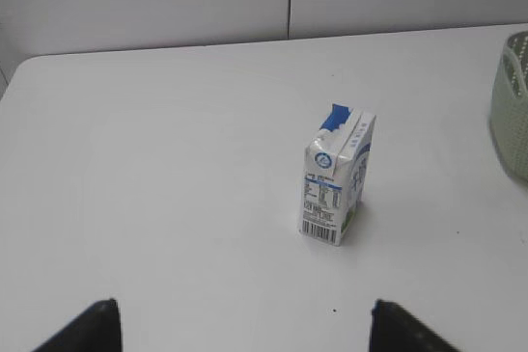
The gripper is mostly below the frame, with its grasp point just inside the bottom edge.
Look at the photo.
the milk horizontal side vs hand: Right
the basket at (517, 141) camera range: 45.8cm
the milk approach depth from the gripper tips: 23.8cm
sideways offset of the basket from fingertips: Right by 26.5cm
